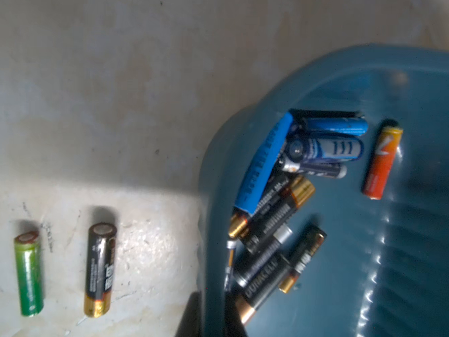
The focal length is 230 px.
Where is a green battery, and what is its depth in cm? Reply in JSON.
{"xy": [28, 241], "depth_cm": 11.2}
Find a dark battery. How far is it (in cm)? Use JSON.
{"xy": [102, 237], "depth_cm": 11.5}
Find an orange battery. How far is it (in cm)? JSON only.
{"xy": [389, 138], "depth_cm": 13.8}
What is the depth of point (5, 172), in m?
0.108
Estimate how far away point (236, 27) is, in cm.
11.2
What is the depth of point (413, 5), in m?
0.130
